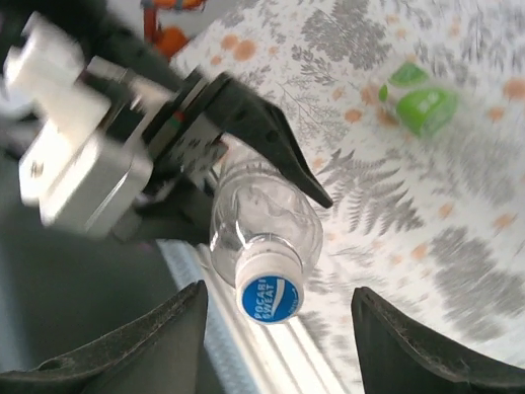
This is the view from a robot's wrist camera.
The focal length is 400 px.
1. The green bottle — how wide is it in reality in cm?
The green bottle: about 5.8 centimeters.
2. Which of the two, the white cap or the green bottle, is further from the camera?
The farther one is the green bottle.
